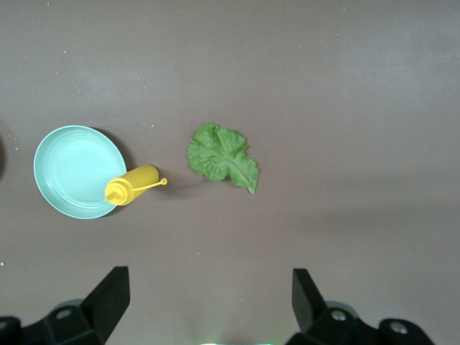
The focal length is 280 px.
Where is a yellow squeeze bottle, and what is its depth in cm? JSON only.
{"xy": [126, 187], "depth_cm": 44.4}
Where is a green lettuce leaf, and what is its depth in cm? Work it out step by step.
Position in the image: (216, 156)
Opposite edges: (190, 145), (256, 165)
Size in pixels = sqrt((256 - 190)^2 + (165 - 145)^2) = 69 px
True size ≈ 14.1 cm
Distance from the camera = focal length * true size / size in pixels = 280 * 14.1 / 69 = 57.2 cm
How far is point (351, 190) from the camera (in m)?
0.574
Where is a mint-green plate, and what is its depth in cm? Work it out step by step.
Position in the image: (77, 159)
Opposite edges: (65, 214), (91, 128)
Size in pixels = sqrt((91 - 65)^2 + (214 - 128)^2) = 90 px
True size ≈ 19.5 cm
Distance from the camera = focal length * true size / size in pixels = 280 * 19.5 / 90 = 60.7 cm
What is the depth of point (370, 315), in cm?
63.0
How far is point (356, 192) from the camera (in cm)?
57.5
